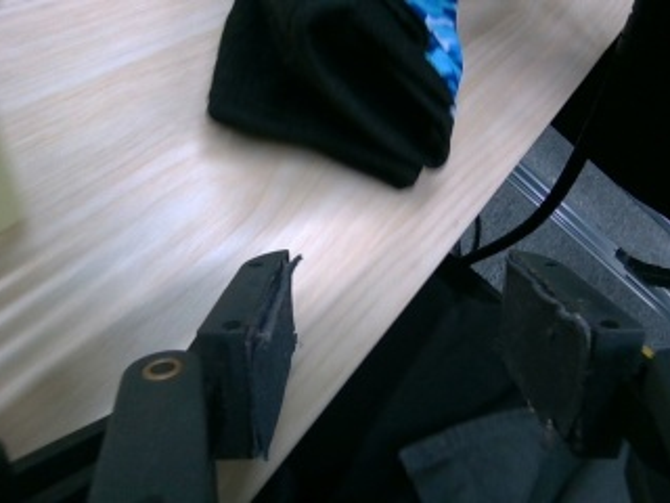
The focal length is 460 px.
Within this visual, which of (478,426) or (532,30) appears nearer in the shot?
(478,426)

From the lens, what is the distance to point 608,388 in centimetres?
6.9

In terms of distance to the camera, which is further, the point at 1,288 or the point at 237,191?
the point at 237,191

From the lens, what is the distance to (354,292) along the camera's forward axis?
13.0 centimetres

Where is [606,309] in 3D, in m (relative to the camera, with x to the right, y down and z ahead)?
(0.045, 0.010, 0.072)

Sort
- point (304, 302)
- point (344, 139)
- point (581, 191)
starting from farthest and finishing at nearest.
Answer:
point (581, 191) > point (344, 139) > point (304, 302)

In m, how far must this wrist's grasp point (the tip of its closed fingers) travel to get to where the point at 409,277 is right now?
0.03

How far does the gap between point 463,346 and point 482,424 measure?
0.05 meters

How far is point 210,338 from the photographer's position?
0.07 meters

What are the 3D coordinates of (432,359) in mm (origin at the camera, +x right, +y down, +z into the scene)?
(54, 59, 246)

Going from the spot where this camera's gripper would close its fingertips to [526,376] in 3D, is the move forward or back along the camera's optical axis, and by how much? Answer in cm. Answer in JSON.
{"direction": "back", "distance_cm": 2.4}

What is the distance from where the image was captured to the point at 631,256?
4.081ft

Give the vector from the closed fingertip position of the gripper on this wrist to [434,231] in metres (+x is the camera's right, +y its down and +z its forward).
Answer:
(0.017, -0.014, 0.038)

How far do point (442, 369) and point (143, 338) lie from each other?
0.583 ft

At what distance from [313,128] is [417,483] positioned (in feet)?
0.52

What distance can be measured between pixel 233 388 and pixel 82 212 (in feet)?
0.23

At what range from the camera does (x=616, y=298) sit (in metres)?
1.18

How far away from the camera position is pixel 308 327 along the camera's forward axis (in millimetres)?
121

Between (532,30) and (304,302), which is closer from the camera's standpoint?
(304,302)

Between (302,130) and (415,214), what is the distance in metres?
0.05

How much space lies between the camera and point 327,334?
0.12m

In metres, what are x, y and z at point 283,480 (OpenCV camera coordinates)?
(-0.026, 0.115, 0.230)

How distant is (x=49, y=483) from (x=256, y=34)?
0.445 ft

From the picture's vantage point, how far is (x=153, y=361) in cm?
6.8

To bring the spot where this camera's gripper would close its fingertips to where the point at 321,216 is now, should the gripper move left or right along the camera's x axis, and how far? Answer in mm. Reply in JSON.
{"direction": "left", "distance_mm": 21}

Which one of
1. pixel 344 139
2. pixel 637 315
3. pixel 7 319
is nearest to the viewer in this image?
pixel 7 319

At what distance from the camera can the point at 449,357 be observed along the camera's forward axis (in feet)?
0.82
